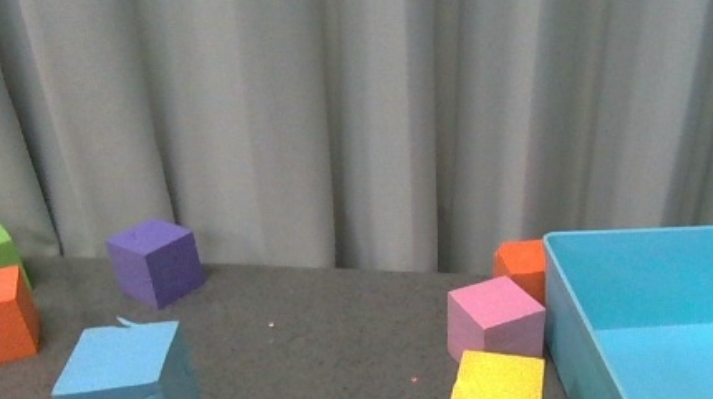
Drag the purple cube near (156, 262) horizontally toward the nearest side edge of the frame. Which of its sides is at the front, left or right?
=> Left.
For the quickest grab of the turquoise bin near (687, 333), should the gripper parked at the right or left edge of the picture be used?
=> Right.
